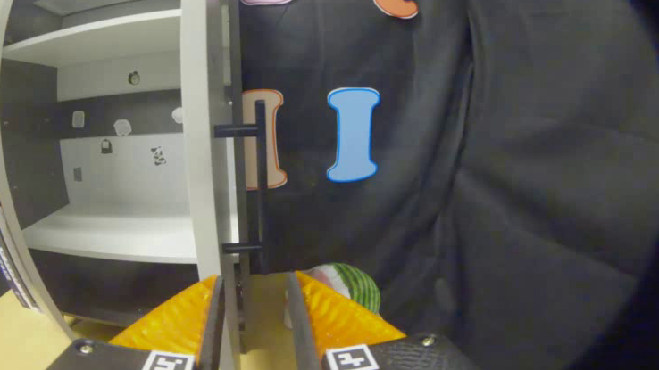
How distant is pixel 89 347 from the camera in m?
0.052

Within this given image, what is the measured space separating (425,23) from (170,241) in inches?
32.60

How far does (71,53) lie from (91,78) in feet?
0.391

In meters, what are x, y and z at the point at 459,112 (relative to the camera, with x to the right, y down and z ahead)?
(0.370, -0.208, 0.716)

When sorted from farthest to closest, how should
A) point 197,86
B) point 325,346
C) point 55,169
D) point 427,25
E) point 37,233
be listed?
point 427,25, point 55,169, point 37,233, point 197,86, point 325,346

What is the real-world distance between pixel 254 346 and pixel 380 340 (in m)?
0.529

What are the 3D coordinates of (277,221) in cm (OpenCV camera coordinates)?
(-12.9, 10.7, 71.6)

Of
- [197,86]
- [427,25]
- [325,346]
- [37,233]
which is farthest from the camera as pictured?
[427,25]

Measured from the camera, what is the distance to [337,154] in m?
0.693

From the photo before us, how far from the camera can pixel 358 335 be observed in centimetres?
9.4

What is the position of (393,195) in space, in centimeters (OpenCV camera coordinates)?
(17.4, 3.4, 76.3)

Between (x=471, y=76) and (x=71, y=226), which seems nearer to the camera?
(x=71, y=226)

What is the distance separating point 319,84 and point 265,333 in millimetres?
643

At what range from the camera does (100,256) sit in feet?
1.019

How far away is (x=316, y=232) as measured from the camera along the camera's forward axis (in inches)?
29.74

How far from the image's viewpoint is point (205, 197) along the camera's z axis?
13.8 cm

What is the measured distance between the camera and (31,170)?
326 millimetres

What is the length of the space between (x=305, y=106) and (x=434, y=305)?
845mm

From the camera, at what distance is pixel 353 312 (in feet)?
0.364

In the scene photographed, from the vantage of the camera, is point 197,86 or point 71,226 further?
point 71,226

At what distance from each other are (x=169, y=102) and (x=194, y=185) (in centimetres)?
47.4

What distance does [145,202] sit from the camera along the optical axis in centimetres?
53.1

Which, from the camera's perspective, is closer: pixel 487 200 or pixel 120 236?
pixel 120 236
